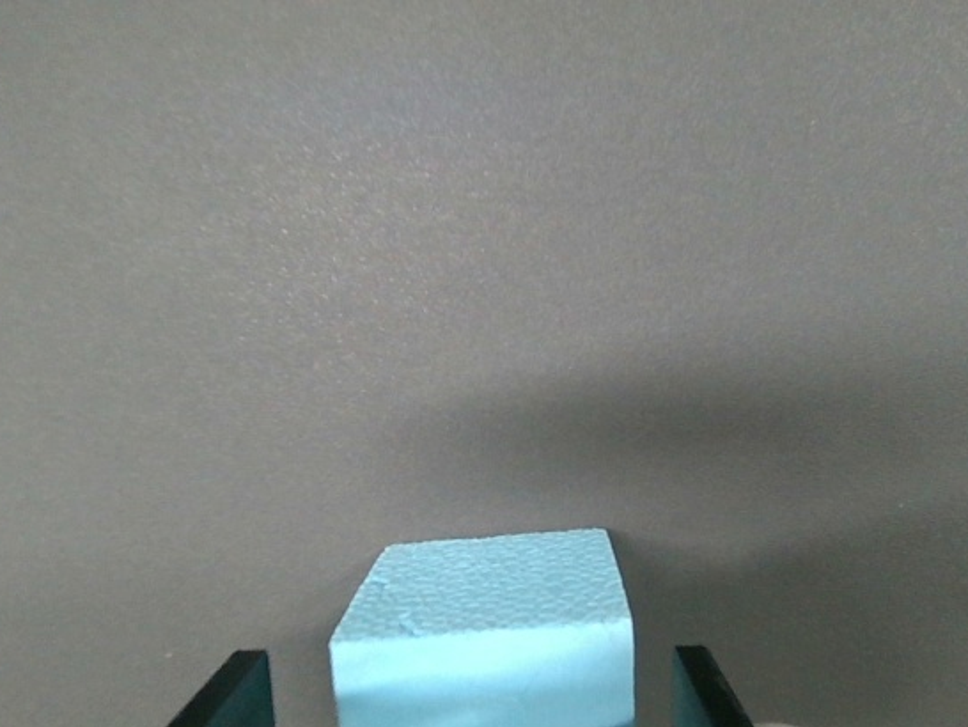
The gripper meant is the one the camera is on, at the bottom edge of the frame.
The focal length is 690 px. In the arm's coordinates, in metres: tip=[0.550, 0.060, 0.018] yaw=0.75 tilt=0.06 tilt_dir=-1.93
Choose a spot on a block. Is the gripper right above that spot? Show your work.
Block: at (483, 655)
Going straight down, the gripper lands at: (474, 693)
Offset right in the image ≈ 0.007 m
Offset up in the image ≈ 0.026 m
Image right, in the arm's axes = (cos(yaw), sin(yaw)) = (cos(0.75), sin(0.75)) = (0.732, 0.682)
Image up, in the arm's axes = (-sin(yaw), cos(yaw)) = (-0.682, 0.732)
Move = offset right * image right + offset up * image up = 0.007 * (0.732, 0.682) + 0.026 * (-0.682, 0.732) = (-0.013, 0.024) m
Goal = tip + move = (0.550, 0.060) + (-0.013, 0.024) = (0.537, 0.084) m
Length of the move = sqrt((-0.013)^2 + 0.024^2) = 0.027 m
Lined up (within 0.02 m)? 0.027 >= 0.02, so no
